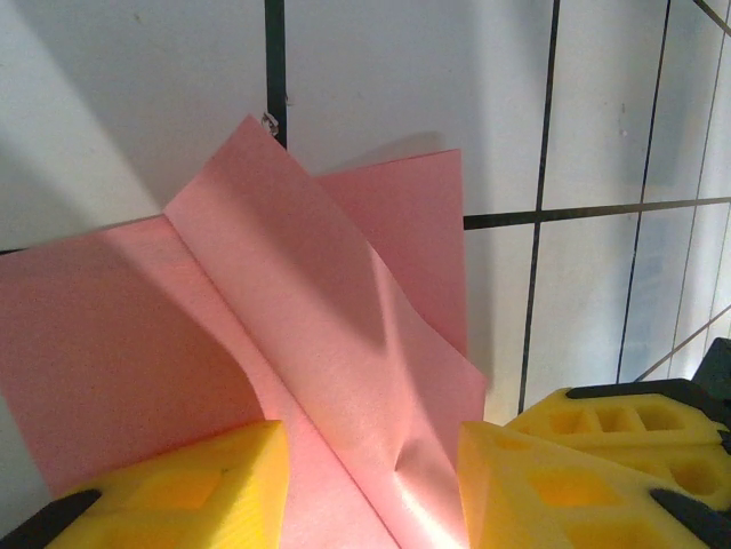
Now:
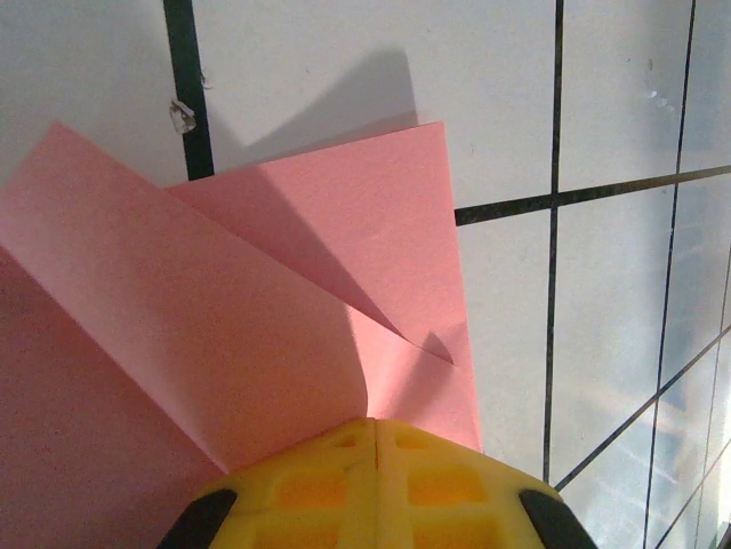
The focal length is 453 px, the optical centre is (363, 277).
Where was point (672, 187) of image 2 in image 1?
[636, 214]
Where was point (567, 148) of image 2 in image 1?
[551, 173]
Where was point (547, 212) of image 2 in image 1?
[531, 226]
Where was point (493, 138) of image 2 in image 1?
[493, 161]
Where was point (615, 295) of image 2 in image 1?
[583, 304]
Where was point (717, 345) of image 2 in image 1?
[669, 361]
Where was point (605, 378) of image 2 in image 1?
[571, 376]
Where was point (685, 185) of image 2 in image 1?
[648, 214]
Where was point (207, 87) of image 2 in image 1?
[289, 104]
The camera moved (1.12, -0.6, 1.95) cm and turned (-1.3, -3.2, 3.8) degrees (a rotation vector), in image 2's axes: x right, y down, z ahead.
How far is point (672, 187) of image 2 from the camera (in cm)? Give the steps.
Match in image 1: (636, 214)
Lens distortion: small
Corrected for the turn = (636, 214) rotated by (1.3, 3.2, -3.8) degrees = (667, 181)
Disparity in y = 181 - 187 = -6 px, too small to triangulate
Depth by eye ≈ 18.6 cm
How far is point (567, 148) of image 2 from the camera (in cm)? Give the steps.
Match in image 1: (551, 173)
Lens distortion: small
Corrected for the turn = (551, 173) rotated by (1.3, 3.2, -3.8) degrees = (575, 146)
Disparity in x = 575 - 567 = 8 px, too small to triangulate
Depth by eye ≈ 12.9 cm
